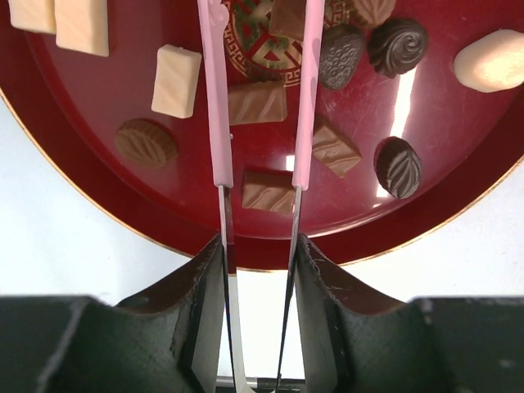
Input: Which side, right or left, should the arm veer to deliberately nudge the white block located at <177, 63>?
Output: Left.
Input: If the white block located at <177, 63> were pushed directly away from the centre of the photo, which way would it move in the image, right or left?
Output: Left.
